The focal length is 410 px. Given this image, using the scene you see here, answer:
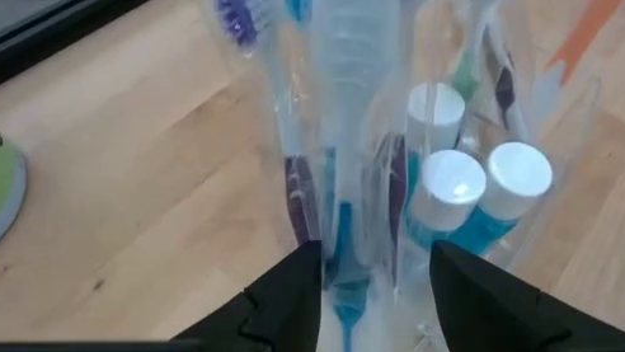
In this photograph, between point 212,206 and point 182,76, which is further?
point 182,76

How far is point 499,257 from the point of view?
217 mm

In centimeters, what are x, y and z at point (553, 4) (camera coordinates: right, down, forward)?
(19.8, -14.1, 32.6)

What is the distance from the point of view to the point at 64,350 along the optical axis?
0.037 metres

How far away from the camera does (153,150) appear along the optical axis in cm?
25.9

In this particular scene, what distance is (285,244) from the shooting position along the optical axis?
0.227 meters

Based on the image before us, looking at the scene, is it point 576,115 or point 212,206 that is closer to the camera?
point 212,206

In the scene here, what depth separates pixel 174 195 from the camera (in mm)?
244

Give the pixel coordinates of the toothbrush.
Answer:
[365, 282]

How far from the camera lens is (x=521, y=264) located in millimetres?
217

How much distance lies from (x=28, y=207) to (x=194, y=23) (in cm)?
16.9

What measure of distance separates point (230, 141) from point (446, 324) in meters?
0.196

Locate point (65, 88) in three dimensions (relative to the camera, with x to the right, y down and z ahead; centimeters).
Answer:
(-16.6, -5.9, 28.7)

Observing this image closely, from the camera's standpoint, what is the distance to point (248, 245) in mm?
226

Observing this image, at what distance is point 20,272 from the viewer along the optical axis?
0.222 meters

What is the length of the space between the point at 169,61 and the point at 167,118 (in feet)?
0.168

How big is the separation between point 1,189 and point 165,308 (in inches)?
4.26

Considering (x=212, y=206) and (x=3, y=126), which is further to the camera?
(x=3, y=126)
